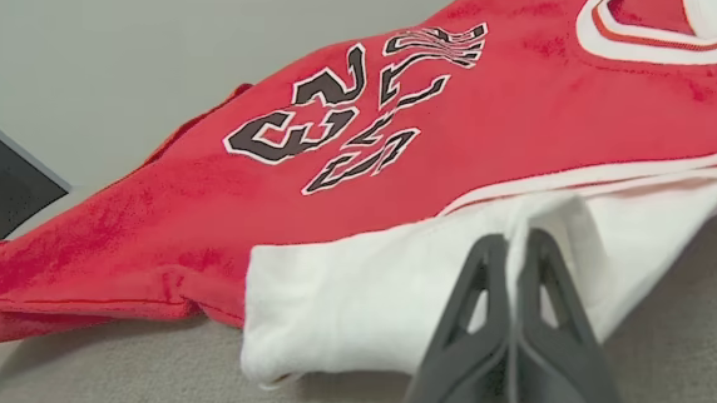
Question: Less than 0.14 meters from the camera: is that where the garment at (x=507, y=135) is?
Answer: no

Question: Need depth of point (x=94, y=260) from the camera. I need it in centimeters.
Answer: around 34.4 centimeters

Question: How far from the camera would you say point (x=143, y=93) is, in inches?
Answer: around 37.7 inches

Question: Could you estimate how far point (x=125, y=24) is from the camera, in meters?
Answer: around 0.872 meters

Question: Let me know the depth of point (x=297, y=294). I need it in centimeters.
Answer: around 19.6 centimeters

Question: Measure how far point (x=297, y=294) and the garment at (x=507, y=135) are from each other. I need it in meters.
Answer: around 0.093 meters

